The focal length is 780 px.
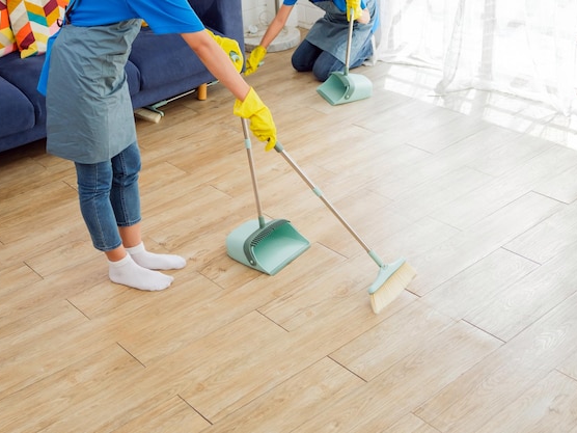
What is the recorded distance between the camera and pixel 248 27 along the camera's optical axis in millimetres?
4814

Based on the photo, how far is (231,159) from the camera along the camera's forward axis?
327cm

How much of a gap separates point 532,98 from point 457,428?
2.13m

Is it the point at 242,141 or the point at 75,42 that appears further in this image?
the point at 242,141

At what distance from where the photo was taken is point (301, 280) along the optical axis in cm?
245

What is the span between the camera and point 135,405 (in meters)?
2.01

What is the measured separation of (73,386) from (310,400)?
65cm

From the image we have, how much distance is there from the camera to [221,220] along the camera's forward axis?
282cm

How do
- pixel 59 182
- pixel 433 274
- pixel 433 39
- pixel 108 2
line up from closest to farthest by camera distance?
pixel 108 2 → pixel 433 274 → pixel 59 182 → pixel 433 39

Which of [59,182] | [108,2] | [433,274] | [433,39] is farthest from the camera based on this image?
[433,39]

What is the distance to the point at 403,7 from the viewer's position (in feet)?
13.4

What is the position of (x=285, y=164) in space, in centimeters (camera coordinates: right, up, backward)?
(-1, 21, -317)

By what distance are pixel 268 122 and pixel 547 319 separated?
961mm

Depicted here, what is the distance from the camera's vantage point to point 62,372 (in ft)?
7.05

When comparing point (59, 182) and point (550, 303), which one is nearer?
point (550, 303)

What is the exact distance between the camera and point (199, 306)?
2375 millimetres

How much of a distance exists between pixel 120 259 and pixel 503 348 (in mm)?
1191

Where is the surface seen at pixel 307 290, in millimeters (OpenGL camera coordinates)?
(59, -228, -2406)

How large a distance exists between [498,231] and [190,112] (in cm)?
174

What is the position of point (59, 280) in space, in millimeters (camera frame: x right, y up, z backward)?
(-754, -212, -2563)

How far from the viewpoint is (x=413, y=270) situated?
2385 mm

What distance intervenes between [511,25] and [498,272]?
158 centimetres
